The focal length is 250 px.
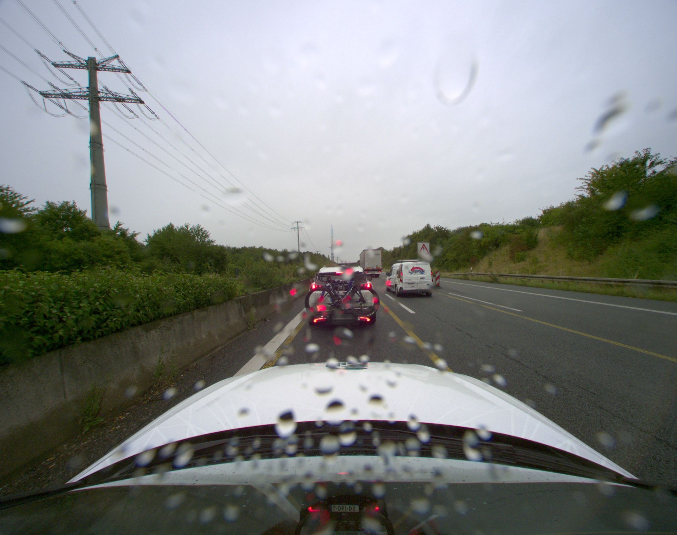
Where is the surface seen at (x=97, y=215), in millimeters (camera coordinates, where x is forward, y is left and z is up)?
(72546, 70303, 14271)

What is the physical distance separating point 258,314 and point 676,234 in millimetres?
20825

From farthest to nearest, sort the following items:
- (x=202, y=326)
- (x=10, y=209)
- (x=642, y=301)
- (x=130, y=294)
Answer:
(x=10, y=209), (x=642, y=301), (x=202, y=326), (x=130, y=294)

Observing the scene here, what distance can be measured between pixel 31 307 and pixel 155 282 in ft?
5.46

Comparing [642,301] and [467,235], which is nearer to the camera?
[642,301]

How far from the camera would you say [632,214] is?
19401 mm

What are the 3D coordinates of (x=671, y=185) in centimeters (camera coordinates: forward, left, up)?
(1812, -2347, 566)

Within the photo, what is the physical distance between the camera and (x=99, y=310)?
2.82 meters

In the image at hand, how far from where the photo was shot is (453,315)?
7728mm

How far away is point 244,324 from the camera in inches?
245

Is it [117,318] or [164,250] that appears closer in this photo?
[117,318]

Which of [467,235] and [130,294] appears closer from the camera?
[130,294]

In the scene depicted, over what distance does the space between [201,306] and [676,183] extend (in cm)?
2904

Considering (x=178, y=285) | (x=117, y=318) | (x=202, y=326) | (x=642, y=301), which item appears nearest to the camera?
(x=117, y=318)

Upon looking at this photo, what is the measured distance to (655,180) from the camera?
1740cm

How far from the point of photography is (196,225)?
4044 cm

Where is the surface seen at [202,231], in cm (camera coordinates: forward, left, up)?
(4163, 2316, 553)

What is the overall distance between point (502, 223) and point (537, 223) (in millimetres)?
4543

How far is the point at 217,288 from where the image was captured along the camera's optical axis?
539 cm

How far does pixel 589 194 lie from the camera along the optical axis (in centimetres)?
2540

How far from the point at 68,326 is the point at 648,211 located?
96.3 feet

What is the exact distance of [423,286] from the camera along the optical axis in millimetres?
12105

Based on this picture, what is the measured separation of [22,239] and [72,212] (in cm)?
1373
